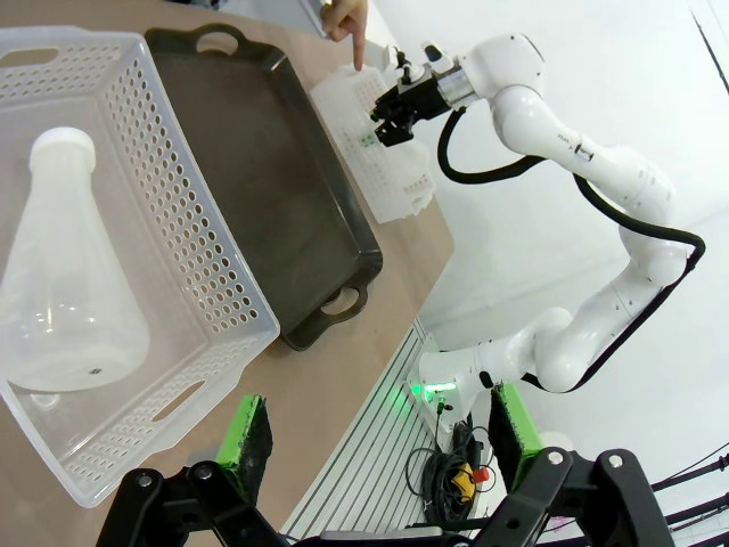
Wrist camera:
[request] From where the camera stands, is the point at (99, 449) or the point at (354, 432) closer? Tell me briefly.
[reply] the point at (99, 449)
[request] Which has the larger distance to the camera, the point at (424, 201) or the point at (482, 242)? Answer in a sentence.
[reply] That would be the point at (482, 242).
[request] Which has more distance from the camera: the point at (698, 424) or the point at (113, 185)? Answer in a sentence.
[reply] My answer is the point at (698, 424).
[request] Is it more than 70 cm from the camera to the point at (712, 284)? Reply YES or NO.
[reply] YES
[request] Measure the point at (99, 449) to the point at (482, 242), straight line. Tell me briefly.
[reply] 175.4 cm or so.
